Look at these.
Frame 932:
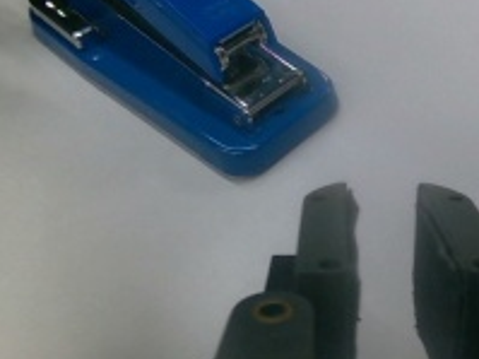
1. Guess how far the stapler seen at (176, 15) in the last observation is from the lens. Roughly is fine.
16 centimetres
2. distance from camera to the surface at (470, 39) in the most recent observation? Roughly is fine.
19 centimetres
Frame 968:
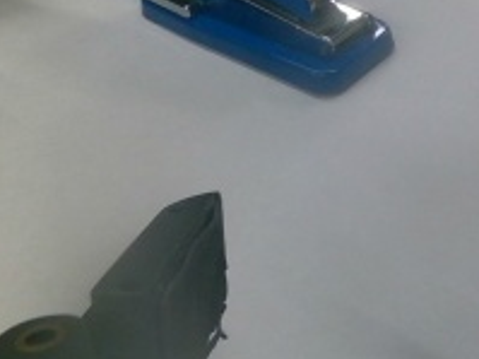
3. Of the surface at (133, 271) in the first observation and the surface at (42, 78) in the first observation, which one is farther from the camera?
the surface at (42, 78) in the first observation
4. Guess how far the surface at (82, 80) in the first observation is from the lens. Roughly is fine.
21 centimetres
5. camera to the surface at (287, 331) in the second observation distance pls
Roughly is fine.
15 centimetres
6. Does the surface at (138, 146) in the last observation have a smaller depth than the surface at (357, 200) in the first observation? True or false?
false
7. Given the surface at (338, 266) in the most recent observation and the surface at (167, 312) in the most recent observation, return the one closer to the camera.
the surface at (167, 312) in the most recent observation
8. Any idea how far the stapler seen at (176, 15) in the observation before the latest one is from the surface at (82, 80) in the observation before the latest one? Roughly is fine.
6 centimetres
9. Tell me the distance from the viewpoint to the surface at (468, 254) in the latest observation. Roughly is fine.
15 centimetres
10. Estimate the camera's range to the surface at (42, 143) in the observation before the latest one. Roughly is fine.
19 centimetres
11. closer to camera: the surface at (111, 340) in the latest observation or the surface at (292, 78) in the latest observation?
the surface at (111, 340) in the latest observation
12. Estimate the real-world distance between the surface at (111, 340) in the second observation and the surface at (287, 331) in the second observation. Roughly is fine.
9 centimetres
